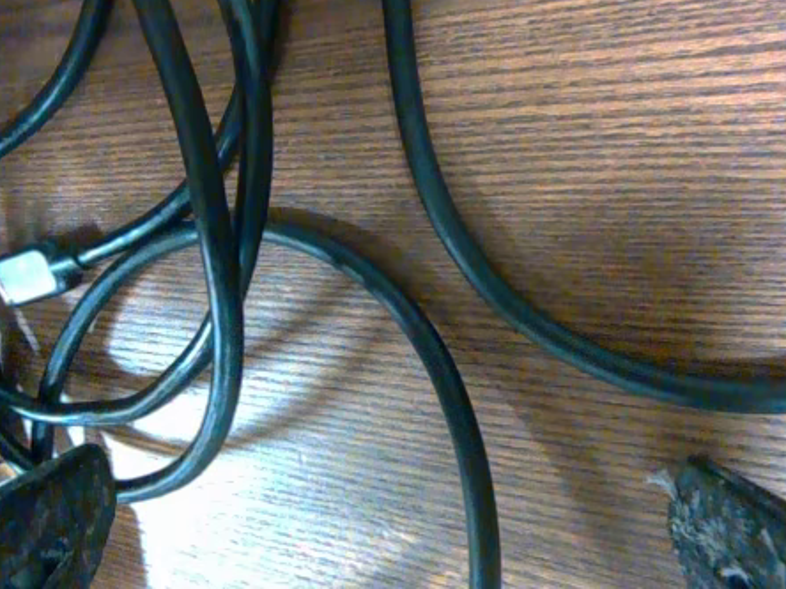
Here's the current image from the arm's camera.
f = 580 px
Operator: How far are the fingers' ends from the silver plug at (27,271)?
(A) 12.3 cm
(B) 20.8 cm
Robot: A
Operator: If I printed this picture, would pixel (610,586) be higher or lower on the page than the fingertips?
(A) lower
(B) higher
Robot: A
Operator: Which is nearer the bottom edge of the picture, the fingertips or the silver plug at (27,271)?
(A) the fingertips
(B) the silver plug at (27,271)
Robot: A
